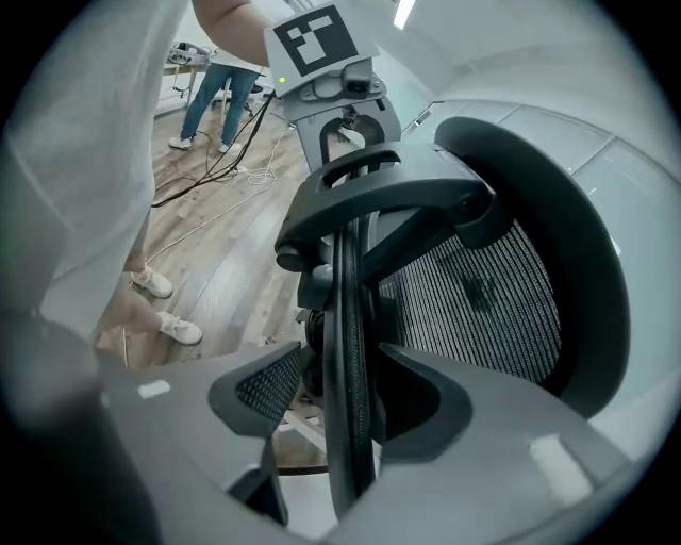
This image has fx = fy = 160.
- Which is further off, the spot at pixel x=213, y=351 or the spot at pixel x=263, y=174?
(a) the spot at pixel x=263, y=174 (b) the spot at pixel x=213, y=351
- a
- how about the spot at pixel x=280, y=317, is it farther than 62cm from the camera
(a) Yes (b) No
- a
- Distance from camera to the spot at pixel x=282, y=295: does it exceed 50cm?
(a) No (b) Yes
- b
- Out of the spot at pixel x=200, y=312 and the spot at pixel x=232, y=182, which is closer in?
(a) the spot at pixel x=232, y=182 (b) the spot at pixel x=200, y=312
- b
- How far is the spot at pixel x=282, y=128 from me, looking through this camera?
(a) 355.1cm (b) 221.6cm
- b
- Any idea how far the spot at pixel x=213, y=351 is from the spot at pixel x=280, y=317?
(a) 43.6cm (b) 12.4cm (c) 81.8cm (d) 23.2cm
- a
